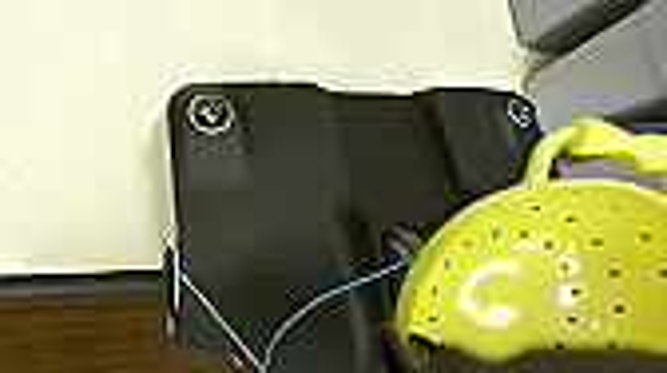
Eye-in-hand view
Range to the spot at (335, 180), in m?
Approximately 0.480 meters.
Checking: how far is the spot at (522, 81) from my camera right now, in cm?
Roughly 99.9 centimeters from the viewpoint.
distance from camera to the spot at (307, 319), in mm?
Close to 402 millimeters.
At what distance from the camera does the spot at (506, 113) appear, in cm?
The spot at (506, 113) sits about 64.1 centimeters away.
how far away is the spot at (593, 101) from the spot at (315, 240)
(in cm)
My estimate is 82.4 centimeters.
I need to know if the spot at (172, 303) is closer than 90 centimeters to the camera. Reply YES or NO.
YES
